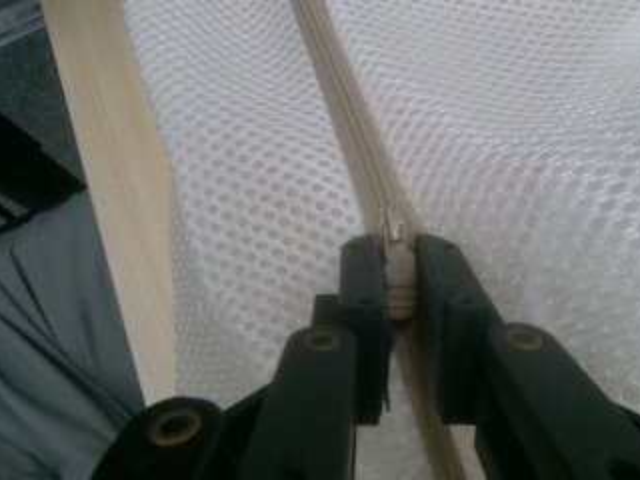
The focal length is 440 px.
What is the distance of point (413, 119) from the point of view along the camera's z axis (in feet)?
0.386

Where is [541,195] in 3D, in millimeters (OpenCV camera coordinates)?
(49, -10, 92)

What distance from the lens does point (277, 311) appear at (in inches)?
3.87

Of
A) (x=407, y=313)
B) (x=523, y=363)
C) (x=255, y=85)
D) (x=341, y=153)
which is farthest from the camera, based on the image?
(x=255, y=85)

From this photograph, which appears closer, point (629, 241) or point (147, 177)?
point (629, 241)

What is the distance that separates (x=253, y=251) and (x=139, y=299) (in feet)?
0.261

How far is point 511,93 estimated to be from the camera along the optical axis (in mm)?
122

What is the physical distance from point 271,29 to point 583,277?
0.130 metres

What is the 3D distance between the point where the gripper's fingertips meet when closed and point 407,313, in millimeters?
22

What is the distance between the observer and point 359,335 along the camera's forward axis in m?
0.072

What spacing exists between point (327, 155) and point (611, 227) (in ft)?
0.239

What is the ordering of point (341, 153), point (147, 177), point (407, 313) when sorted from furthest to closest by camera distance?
point (147, 177) > point (341, 153) > point (407, 313)

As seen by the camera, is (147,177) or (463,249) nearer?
(463,249)

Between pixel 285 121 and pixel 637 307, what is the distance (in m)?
0.096

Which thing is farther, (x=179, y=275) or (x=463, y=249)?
(x=179, y=275)

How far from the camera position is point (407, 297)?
9.1cm

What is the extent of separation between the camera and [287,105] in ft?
0.422

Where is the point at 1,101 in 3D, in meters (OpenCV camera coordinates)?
(-0.708, -0.310, 1.024)

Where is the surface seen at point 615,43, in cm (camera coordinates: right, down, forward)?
(9.3, -6.2, 12.9)

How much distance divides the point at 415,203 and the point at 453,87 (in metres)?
0.046

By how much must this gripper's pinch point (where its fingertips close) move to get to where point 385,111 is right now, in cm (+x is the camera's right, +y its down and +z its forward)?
(0.0, -4.3, 1.0)

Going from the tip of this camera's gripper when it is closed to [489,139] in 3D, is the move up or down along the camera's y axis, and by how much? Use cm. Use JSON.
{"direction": "up", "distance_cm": 3.2}

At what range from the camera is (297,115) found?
4.91 inches

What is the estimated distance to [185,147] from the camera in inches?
4.74

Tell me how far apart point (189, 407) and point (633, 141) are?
124 mm

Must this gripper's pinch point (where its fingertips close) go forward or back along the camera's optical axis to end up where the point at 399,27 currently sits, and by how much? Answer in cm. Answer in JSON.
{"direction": "forward", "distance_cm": 4.2}

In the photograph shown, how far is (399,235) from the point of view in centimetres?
9.7
